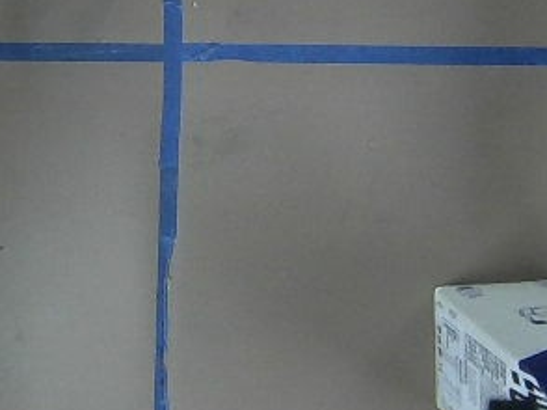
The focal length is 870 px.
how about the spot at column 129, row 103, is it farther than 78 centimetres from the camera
no
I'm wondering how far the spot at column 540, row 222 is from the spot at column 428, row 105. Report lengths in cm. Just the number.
9.1
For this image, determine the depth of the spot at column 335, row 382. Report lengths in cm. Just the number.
51.1
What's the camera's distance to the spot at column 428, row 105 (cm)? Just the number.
48.3
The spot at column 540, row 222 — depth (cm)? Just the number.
50.6
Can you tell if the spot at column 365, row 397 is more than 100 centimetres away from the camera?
no
